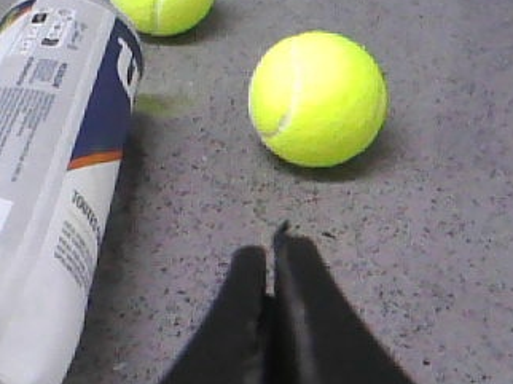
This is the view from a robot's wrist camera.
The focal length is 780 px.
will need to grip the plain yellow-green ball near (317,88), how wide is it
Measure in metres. The physical width of the plain yellow-green ball near (317,88) comes out to 0.065m.
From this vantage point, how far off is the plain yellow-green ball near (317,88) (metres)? The plain yellow-green ball near (317,88) appears at a camera distance of 0.357m.
